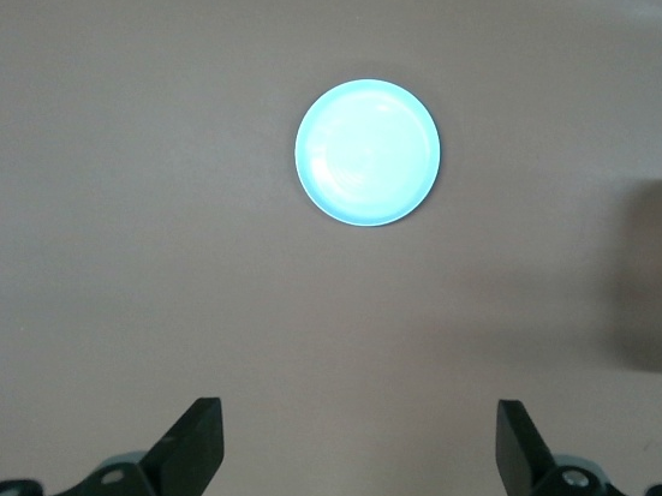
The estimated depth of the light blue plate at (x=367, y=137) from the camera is 23.6 inches.
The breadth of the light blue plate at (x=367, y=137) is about 7.2 inches.
